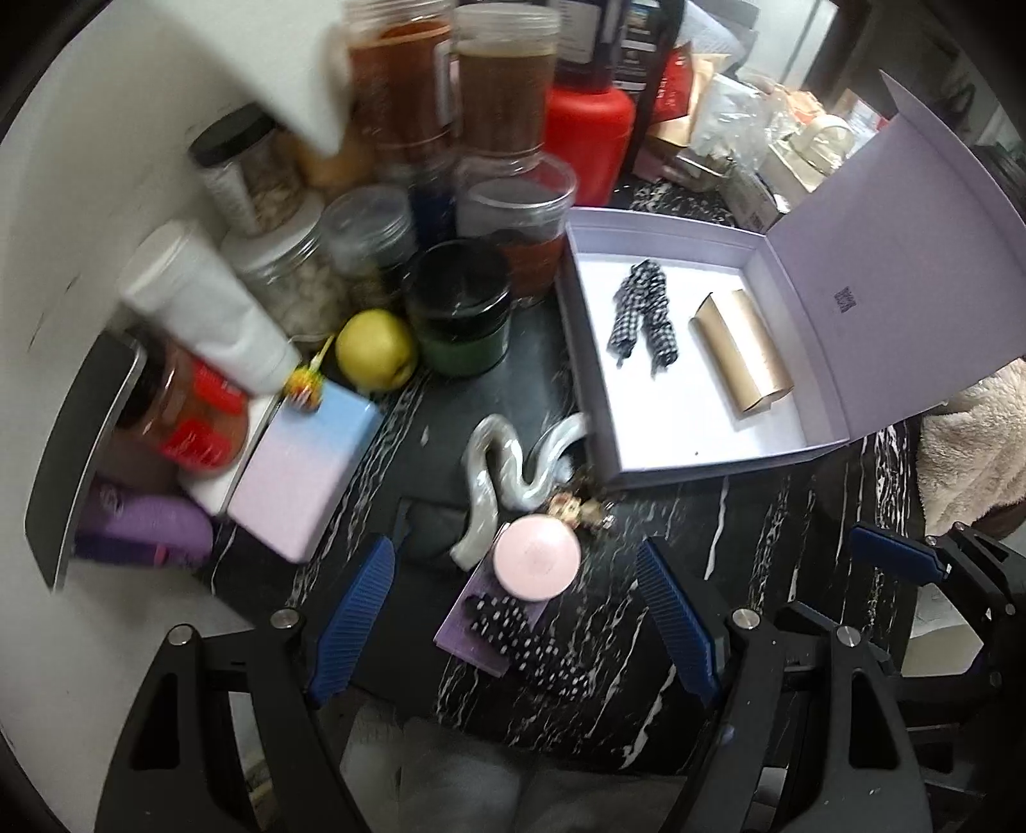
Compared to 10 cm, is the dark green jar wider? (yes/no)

no

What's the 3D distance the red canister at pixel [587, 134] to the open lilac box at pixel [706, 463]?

24.0 cm

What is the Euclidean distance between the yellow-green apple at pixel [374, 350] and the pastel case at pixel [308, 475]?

9.1 cm

